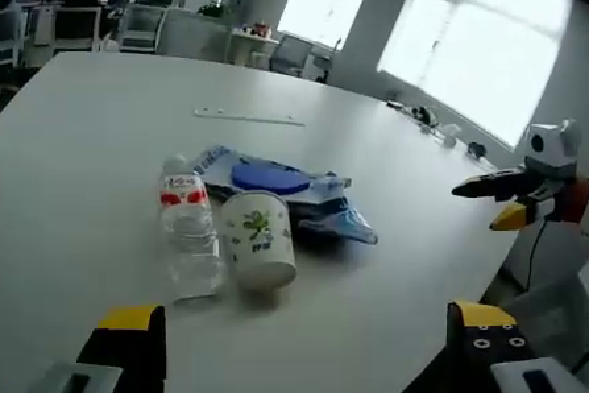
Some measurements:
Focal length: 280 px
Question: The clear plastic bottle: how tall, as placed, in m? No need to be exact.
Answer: Its top is 0.06 m up.

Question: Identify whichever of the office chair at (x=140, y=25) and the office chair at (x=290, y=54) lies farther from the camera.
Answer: The office chair at (x=290, y=54) is farther.

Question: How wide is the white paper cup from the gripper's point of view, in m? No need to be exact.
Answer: Around 0.06 m, I'd say.

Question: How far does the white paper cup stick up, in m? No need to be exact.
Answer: I'd say 0.06 m.

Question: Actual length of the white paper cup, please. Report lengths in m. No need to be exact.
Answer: About 0.10 m, I think.

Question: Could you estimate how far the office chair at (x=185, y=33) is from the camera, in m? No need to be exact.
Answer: The camera is 1.41 m from the office chair at (x=185, y=33).

